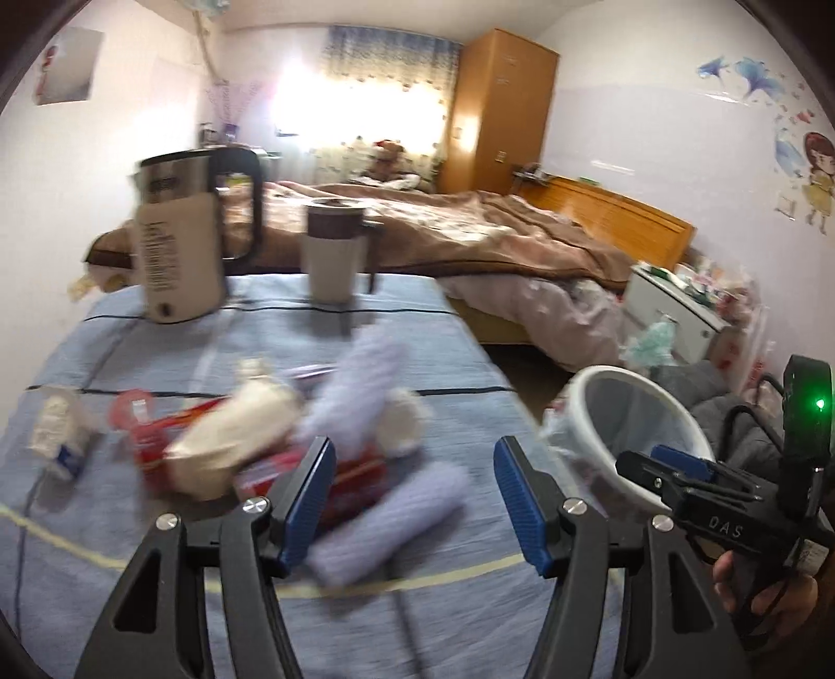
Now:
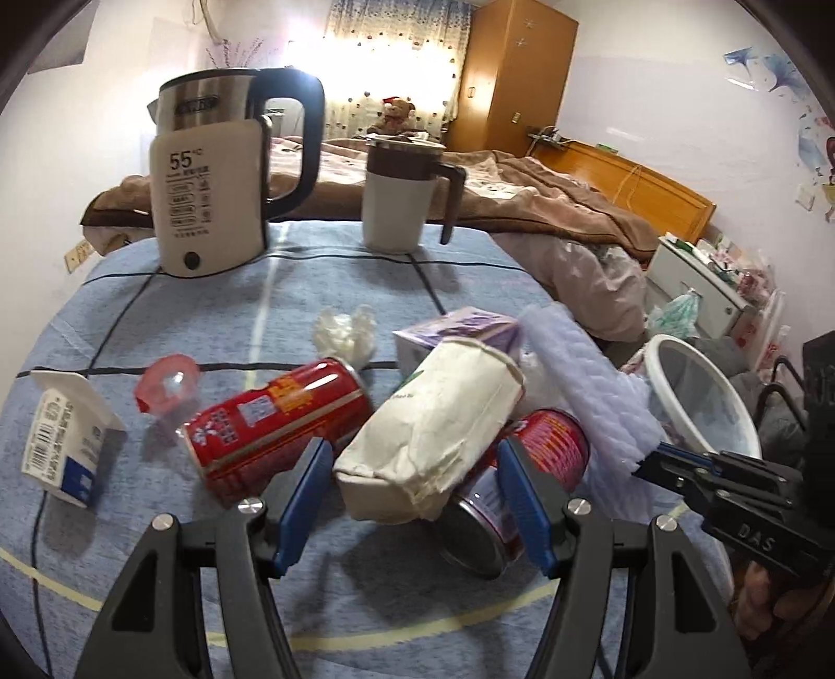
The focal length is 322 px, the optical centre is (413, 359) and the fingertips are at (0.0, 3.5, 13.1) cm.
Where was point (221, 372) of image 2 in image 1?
[171, 398]
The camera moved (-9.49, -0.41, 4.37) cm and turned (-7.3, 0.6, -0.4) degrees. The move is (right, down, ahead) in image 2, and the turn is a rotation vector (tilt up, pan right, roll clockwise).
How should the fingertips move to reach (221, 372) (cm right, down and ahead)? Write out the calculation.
In image 1: (171, 398)
Lens distortion: too large to triangulate
Estimated depth: about 18.8 cm
Right of the camera: about -12.9 cm
Down from the camera: about 0.9 cm
From the fingertips = (right, down, depth) - fingertips = (-12.9, 0.9, 18.8) - (0.0, 3.5, 13.1) = (-12.9, -2.6, 5.7) cm
Would the fingertips close on that exact spot? no
